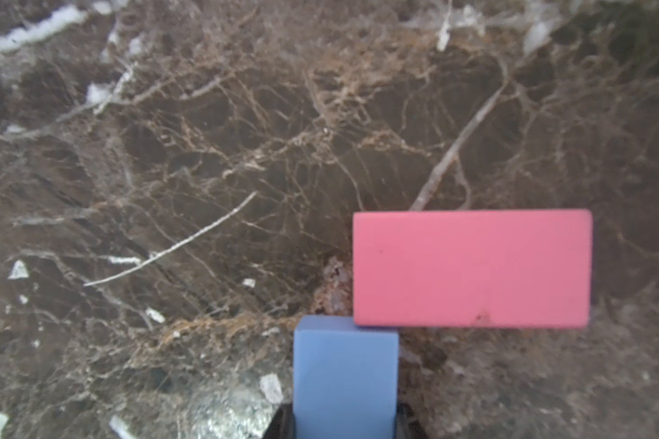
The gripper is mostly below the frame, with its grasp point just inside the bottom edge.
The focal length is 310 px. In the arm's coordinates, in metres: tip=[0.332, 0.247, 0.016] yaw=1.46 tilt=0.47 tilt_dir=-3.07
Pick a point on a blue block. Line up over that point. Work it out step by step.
Blue block: at (343, 356)
Going straight down, the gripper lands at: (343, 422)
Offset right in the image ≈ 0.001 m
Offset up in the image ≈ 0.023 m
Image right, in the arm's axes = (cos(yaw), sin(yaw)) = (cos(1.46), sin(1.46)) = (0.111, 0.994)
Image up, in the arm's axes = (-sin(yaw), cos(yaw)) = (-0.994, 0.111)
Move = offset right · image right + offset up · image up = 0.001 · (0.111, 0.994) + 0.023 · (-0.994, 0.111) = (-0.023, 0.004) m
Goal = tip + move = (0.332, 0.247) + (-0.023, 0.004) = (0.309, 0.251) m
Length of the move = √((-0.023)² + 0.004²) = 0.023 m
Lined up already (within 0.02 m)? 0.023 ≥ 0.02, so no
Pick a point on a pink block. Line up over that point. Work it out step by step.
Pink block: at (446, 268)
Going straight down, the gripper lands at: (343, 422)
Offset right in the image ≈ 0.028 m
Offset up in the image ≈ 0.045 m
Image right, in the arm's axes = (cos(yaw), sin(yaw)) = (cos(1.46), sin(1.46)) = (0.111, 0.994)
Image up, in the arm's axes = (-sin(yaw), cos(yaw)) = (-0.994, 0.111)
Move = offset right · image right + offset up · image up = 0.028 · (0.111, 0.994) + 0.045 · (-0.994, 0.111) = (-0.042, 0.033) m
Goal = tip + move = (0.332, 0.247) + (-0.042, 0.033) = (0.290, 0.280) m
Length of the move = √((-0.042)² + 0.033²) = 0.053 m
Lined up already (within 0.02 m)? 0.053 ≥ 0.02, so no
